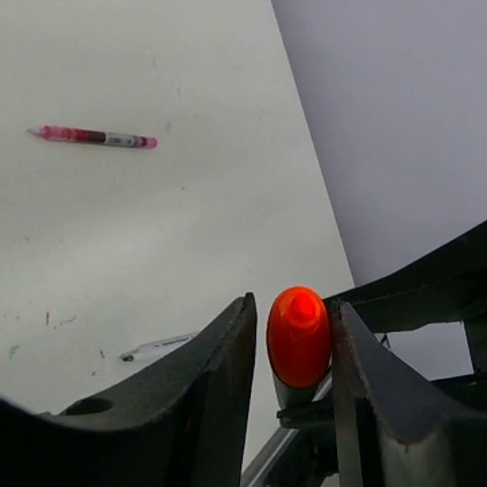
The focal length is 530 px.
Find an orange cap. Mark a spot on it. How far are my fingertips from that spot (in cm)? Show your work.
Where the fingertips would meet: pixel (292, 310), depth ≈ 14.9 cm
Orange cap: pixel (298, 331), depth ≈ 12.8 cm
Ahead = object depth - fingertip depth = 12.8 - 14.9 = -2.1 cm
Right of the fingertips ≈ 0.2 cm
Down from the fingertips ≈ 0.2 cm
Distance = sqrt(ahead^2 + right^2 + down^2) = sqrt((-2.1)^2 + 0.2^2 + 0.2^2) = 2.1 cm
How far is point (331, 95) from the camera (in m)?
0.789
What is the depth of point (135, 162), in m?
0.462
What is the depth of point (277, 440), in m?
0.576
